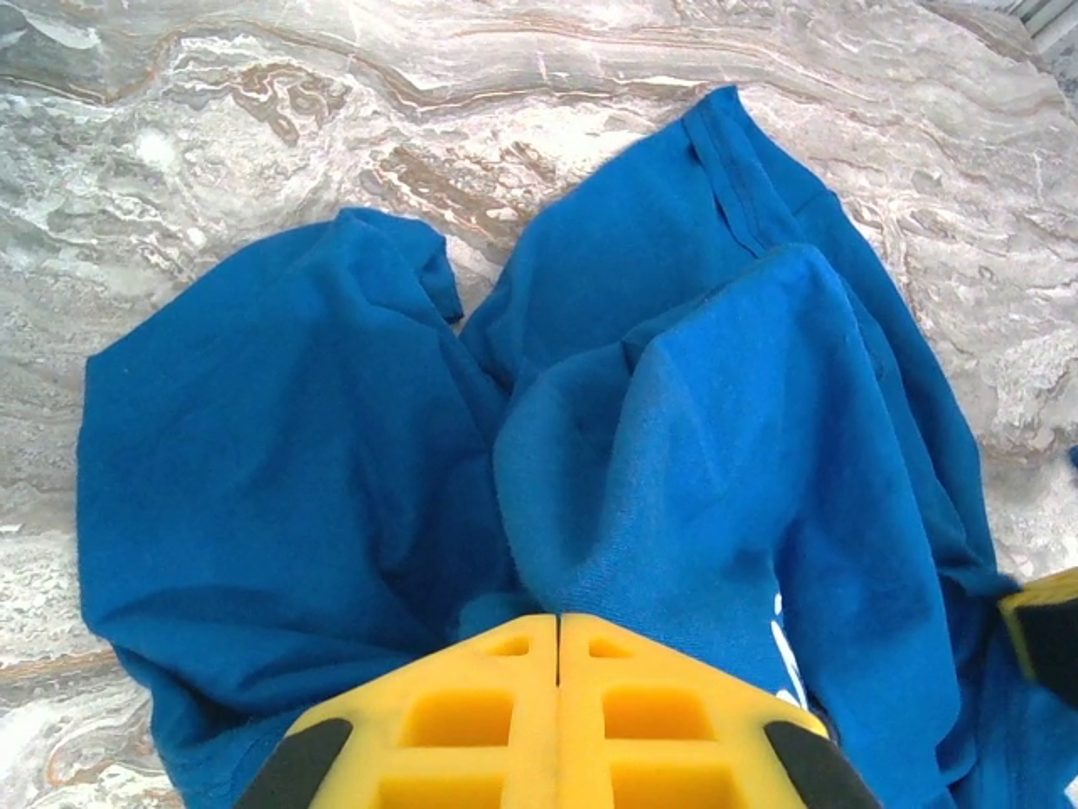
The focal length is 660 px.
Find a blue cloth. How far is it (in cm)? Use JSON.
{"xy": [691, 433], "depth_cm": 17.0}
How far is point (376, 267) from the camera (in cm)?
26.1
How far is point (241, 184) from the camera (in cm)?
29.5
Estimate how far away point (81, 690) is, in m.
0.214
